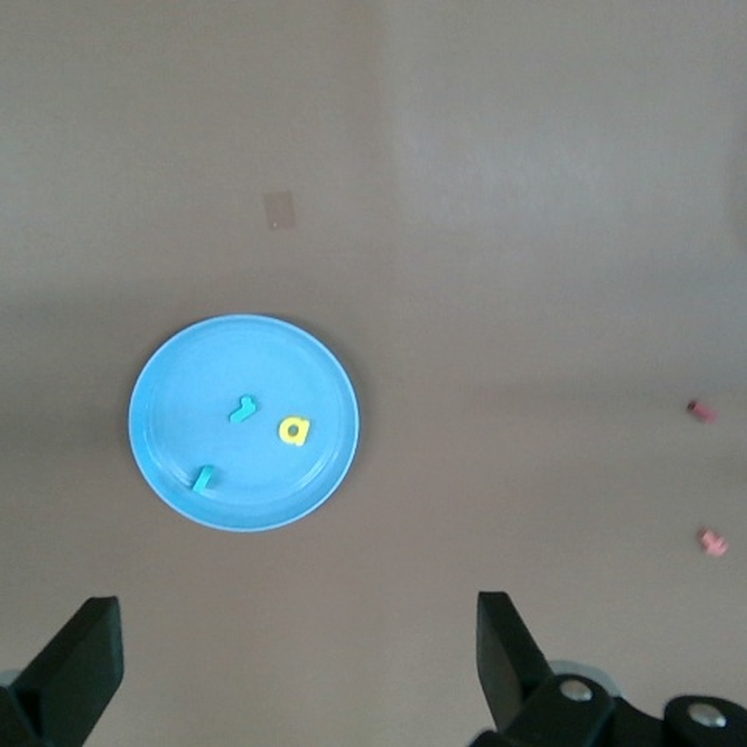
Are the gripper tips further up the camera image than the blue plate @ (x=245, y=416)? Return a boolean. False
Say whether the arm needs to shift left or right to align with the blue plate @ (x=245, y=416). left
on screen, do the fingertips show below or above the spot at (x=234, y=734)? Above
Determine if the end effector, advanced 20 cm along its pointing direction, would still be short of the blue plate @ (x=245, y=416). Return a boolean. True
